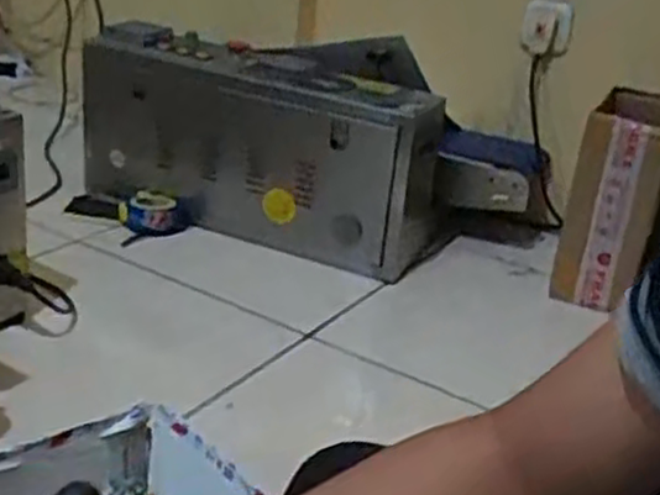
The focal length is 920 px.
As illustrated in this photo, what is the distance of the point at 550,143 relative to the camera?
1580 mm

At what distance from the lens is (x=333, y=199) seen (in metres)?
1.314

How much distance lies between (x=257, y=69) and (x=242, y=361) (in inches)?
17.20

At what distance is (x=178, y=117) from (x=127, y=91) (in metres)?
0.082

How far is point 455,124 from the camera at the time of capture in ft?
4.968

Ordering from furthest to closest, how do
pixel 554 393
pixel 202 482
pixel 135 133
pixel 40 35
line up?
pixel 40 35
pixel 135 133
pixel 202 482
pixel 554 393

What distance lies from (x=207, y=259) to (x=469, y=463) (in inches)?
37.21

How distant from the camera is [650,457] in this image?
0.430 m

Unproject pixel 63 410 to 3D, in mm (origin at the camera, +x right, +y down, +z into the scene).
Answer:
(-297, 182, 1037)

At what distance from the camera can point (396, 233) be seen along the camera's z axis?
4.369ft

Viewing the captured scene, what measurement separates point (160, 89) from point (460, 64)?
1.530 feet

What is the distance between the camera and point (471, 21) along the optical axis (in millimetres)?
1397

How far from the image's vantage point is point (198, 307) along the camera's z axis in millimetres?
1262

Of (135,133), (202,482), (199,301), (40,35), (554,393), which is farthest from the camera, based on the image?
(40,35)

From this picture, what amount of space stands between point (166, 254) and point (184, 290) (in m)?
0.096

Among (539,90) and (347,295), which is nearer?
(347,295)

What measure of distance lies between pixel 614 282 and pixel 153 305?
646 millimetres

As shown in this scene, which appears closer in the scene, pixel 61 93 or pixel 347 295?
pixel 347 295

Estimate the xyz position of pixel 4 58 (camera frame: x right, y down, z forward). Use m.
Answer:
(-0.738, -0.429, 2.102)

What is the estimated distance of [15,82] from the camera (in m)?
2.060

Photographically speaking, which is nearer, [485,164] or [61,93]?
[485,164]

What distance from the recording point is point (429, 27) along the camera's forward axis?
1.353 meters

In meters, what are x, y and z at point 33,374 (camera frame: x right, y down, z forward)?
(-0.325, 0.140, 1.024)
